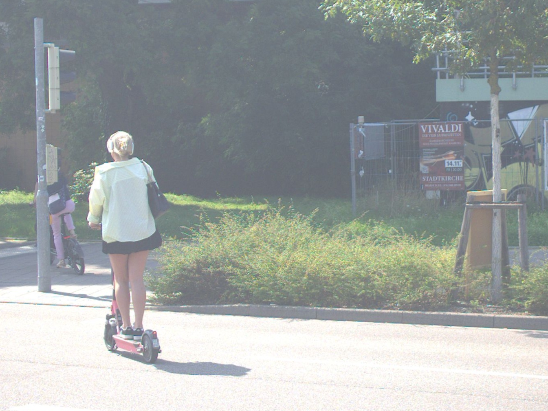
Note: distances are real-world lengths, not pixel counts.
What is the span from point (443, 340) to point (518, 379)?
244cm

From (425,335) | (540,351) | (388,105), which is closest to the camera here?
(540,351)

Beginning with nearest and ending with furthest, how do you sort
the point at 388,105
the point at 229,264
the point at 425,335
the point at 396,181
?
the point at 425,335, the point at 229,264, the point at 396,181, the point at 388,105

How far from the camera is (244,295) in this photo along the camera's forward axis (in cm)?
1592

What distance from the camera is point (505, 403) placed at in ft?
31.9

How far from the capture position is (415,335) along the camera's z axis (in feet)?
44.7

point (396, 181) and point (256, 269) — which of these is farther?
point (396, 181)

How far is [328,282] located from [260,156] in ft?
64.4

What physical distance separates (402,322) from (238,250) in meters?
2.42

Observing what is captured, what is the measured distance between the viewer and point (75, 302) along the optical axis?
1709 centimetres

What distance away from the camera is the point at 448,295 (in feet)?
50.5

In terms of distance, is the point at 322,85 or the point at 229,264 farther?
the point at 322,85

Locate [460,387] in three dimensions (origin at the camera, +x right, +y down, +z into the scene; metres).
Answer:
(1.39, 1.34, 10.34)

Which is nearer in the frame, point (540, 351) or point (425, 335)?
point (540, 351)

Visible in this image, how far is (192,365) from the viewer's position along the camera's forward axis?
1166cm

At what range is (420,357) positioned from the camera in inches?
472

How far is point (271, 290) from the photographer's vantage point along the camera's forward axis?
15.5 metres

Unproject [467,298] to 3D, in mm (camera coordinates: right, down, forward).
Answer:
(2081, 1001, 15017)

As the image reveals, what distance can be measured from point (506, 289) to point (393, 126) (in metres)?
13.0

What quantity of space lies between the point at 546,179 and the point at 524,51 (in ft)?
34.2

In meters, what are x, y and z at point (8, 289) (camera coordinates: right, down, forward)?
(-3.52, 1.10, 18.58)

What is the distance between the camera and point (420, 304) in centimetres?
1467

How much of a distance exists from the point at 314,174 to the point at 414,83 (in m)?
3.28
